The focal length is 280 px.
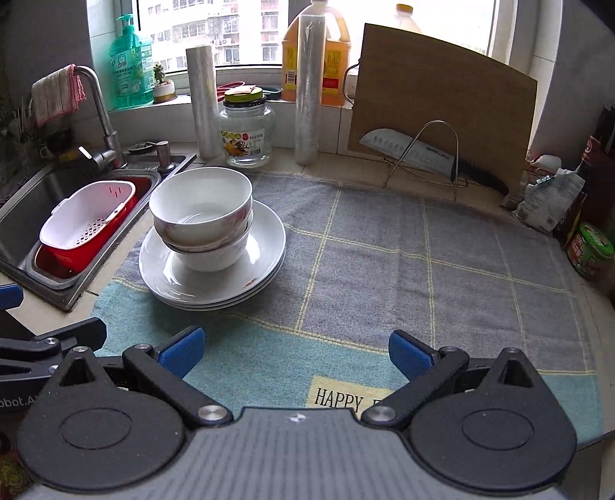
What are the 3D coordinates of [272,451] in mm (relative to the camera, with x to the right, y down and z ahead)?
(-4, 33, 42)

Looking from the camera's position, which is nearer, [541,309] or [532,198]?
[541,309]

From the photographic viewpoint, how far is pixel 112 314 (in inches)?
11.95

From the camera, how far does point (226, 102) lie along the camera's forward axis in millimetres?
461

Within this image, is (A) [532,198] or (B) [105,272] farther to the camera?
(A) [532,198]

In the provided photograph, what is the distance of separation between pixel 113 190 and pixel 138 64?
360mm

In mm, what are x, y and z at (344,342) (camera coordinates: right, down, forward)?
(51, 85, 297)

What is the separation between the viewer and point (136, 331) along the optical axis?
294mm

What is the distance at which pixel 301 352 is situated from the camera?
28.8 centimetres

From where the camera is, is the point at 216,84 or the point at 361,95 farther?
the point at 216,84

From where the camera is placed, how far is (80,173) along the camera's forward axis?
0.648m

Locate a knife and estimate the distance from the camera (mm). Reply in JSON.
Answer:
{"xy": [427, 157], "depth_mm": 451}

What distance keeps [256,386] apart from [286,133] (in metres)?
0.518

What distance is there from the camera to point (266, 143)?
1.721ft

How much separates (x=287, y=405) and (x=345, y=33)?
0.627 metres

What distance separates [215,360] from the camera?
0.911 ft

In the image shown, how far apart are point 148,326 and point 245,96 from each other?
0.411m

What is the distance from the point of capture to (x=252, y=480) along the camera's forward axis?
1.36 inches
